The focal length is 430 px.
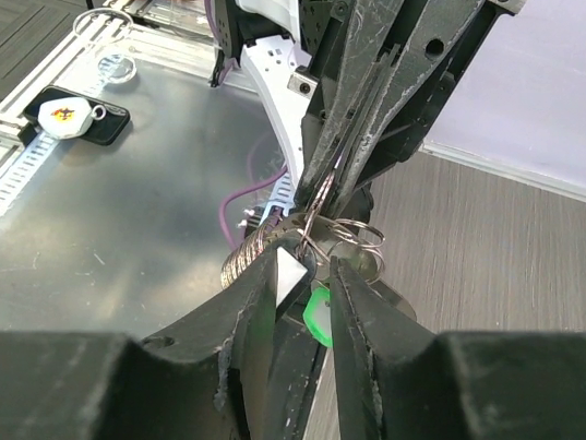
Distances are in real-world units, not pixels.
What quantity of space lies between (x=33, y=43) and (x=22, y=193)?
5.593 feet

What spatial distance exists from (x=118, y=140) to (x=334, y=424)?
51.8 centimetres

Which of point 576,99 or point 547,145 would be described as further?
point 547,145

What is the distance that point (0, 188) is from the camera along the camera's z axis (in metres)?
0.61

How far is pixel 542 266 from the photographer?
24.67 inches

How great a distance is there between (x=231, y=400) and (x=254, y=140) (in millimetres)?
657

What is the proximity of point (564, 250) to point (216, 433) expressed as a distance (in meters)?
0.73

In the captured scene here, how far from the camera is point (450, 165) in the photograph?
0.71 m

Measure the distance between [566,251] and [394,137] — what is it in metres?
0.58

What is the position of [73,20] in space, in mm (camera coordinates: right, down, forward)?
(-1038, -946, 2033)

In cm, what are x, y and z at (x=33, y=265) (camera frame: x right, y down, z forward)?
(-33.4, 5.9, 55.9)

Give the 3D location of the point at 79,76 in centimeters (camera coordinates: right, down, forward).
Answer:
(-36.7, -24.6, 74.0)

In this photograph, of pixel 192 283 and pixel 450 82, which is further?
pixel 192 283

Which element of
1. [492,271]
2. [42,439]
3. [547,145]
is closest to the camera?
[42,439]

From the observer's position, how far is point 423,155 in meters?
0.72

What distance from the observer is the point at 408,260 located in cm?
61.3

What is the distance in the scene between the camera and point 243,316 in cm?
9.1

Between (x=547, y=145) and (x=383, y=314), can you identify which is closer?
(x=383, y=314)

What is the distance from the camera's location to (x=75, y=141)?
66.8 centimetres

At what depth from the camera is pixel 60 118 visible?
25.00 inches

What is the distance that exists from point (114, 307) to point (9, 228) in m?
0.19

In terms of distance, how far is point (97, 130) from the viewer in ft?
2.18

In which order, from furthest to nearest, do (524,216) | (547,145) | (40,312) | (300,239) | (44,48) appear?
(44,48), (547,145), (524,216), (40,312), (300,239)
